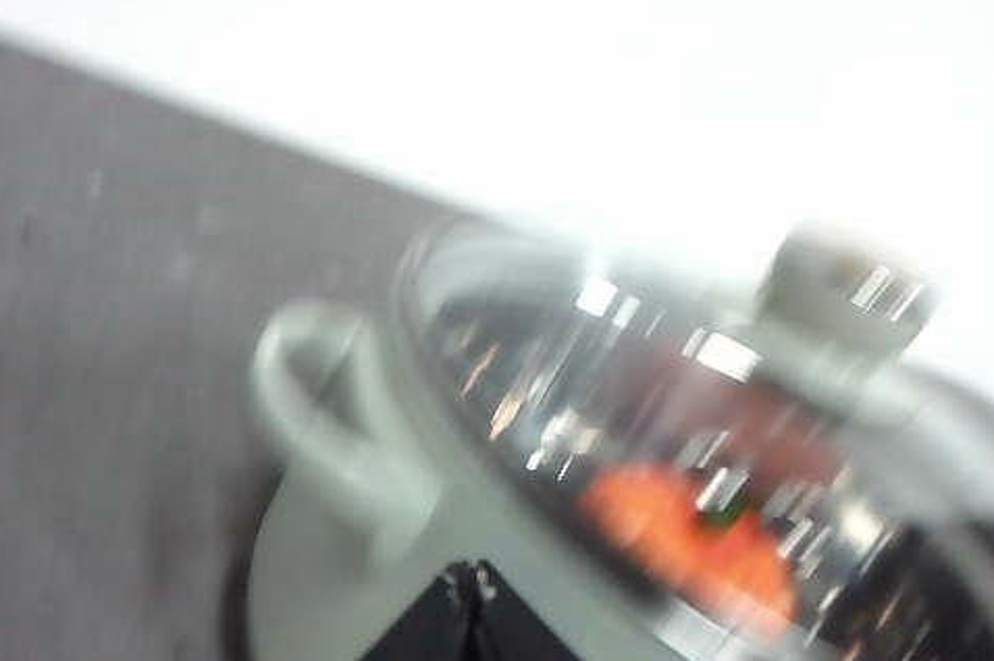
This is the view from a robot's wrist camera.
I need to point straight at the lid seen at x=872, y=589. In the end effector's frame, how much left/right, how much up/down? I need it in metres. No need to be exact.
0.15 m right, 0.12 m down.
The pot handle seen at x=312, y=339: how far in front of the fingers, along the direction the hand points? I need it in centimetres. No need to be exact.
Approximately 14 cm.
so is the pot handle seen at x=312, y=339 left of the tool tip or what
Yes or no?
Yes.
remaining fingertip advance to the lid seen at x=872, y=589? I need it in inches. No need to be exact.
Approximately 8 in.
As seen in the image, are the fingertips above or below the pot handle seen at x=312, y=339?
Below.
